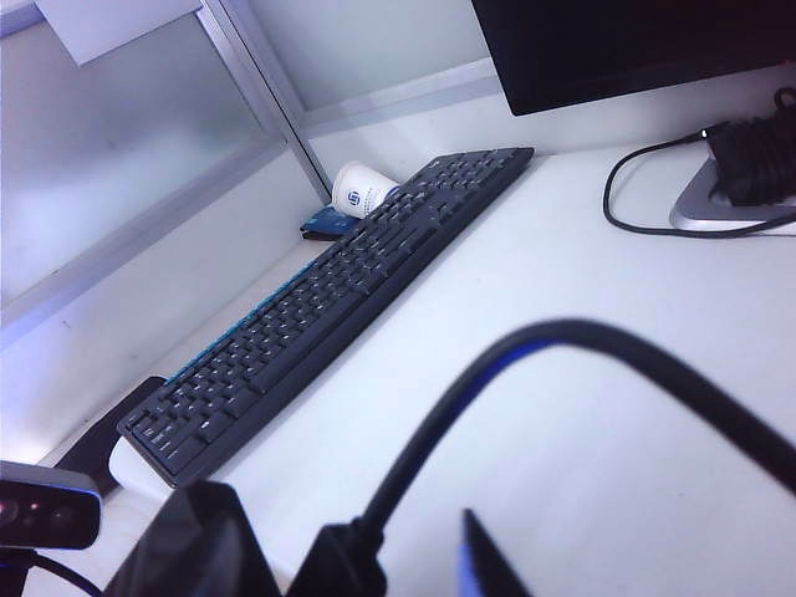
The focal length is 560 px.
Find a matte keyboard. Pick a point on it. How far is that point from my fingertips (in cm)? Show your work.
Where the fingertips would meet: pixel (352, 516), depth ≈ 9.6 cm
Matte keyboard: pixel (337, 300), depth ≈ 47.5 cm
Forward = object depth - fingertip depth = 47.5 - 9.6 = 37.9 cm
Right of the fingertips ≈ -4.8 cm
Down from the fingertips ≈ -3.4 cm
Straight-line distance = √(forward² + right² + down²) = √(37.9² + (-4.8)² + (-3.4)²) = 38.4 cm
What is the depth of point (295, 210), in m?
0.86
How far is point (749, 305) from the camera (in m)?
0.30
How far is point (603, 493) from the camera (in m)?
0.25
